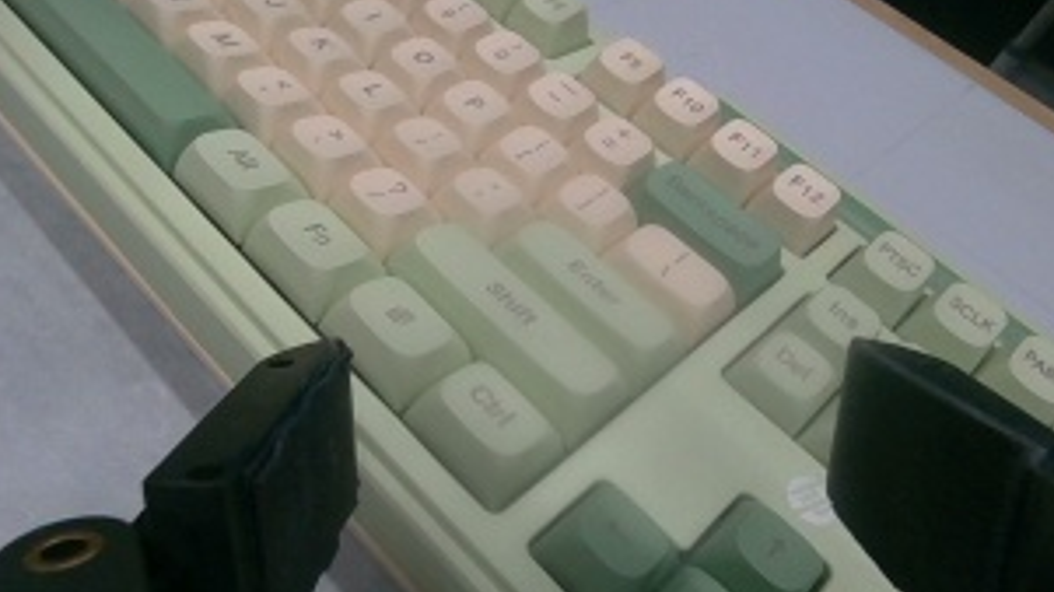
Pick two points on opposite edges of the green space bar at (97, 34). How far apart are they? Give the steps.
True size ≈ 1.7 cm
Edge pixels: (67, 63), (124, 10)
Apparent size = √((124 - 67)² + (63 - 10)²) = 78 px
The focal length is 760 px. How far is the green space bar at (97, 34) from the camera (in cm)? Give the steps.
Distance = focal length × true size / apparent size = 760 × 1.7 / 78 = 16.6 cm
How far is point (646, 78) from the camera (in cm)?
19.4
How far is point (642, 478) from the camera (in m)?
0.134
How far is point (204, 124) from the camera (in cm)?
15.3
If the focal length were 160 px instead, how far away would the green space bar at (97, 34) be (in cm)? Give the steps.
Distance = focal length × true size / apparent size = 160 × 1.7 / 78 = 3.5 cm
